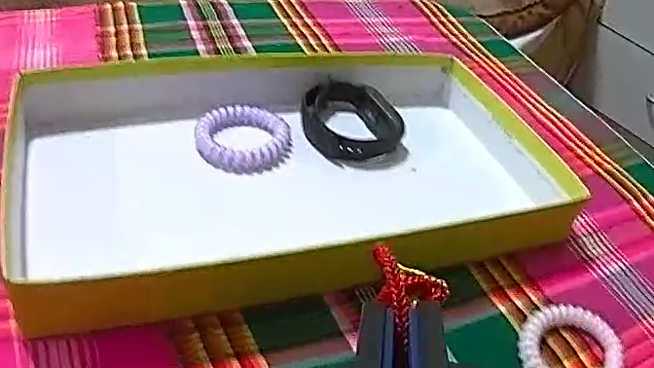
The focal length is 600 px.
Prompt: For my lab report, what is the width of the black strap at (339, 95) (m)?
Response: Around 0.060m across.

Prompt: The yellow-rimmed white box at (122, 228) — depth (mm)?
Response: Somewhere near 250mm.

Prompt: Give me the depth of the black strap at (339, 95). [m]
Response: 0.372m.

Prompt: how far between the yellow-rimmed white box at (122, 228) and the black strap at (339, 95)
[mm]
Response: 166mm

